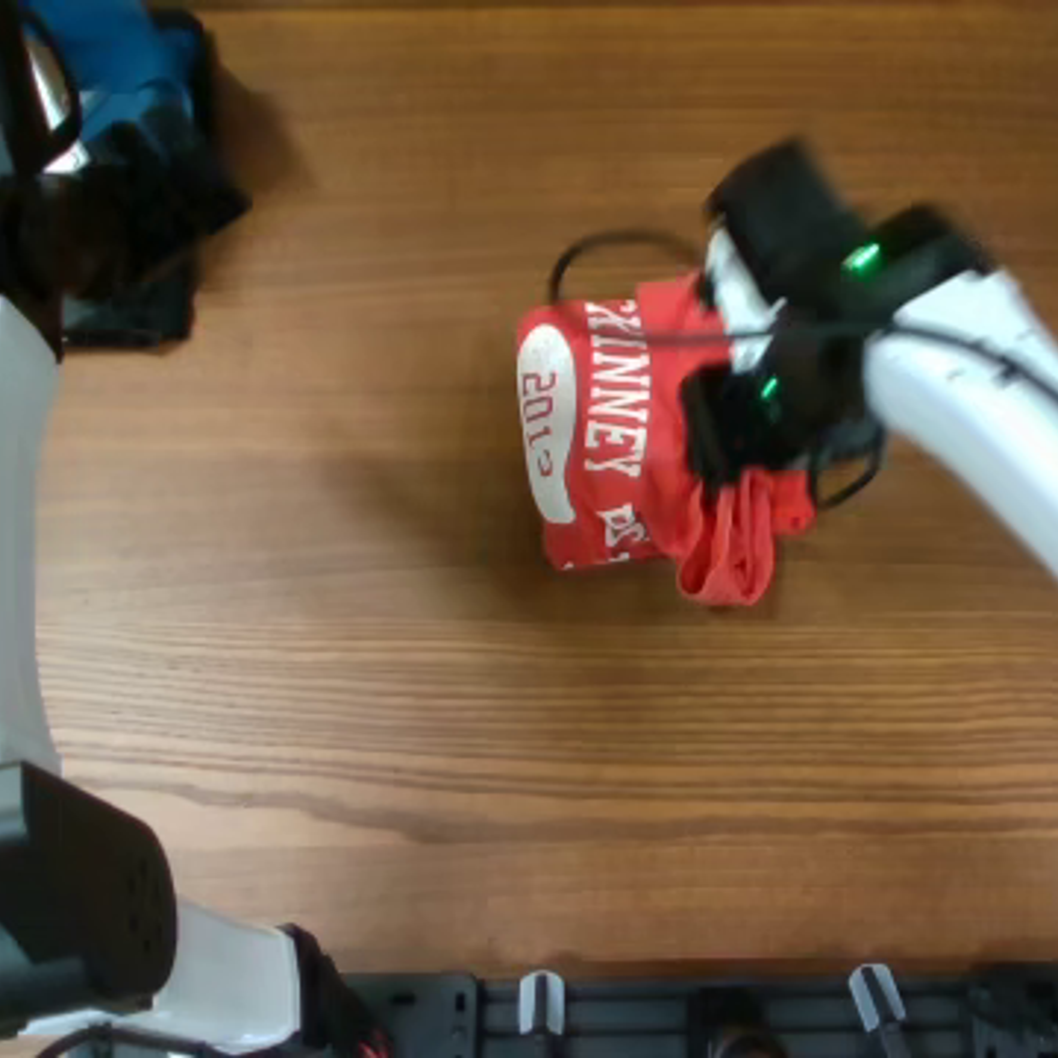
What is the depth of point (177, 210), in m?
0.663
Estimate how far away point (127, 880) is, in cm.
46.2
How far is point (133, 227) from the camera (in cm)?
65.3
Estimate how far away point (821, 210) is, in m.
0.645
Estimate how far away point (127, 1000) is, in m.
0.465
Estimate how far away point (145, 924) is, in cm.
46.9
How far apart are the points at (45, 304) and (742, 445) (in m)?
0.357
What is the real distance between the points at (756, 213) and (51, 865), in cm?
42.8
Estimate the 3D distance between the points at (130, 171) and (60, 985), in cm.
39.3
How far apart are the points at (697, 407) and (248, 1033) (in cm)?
39.5
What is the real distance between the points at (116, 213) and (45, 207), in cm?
11.7
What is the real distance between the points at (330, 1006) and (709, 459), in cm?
35.5
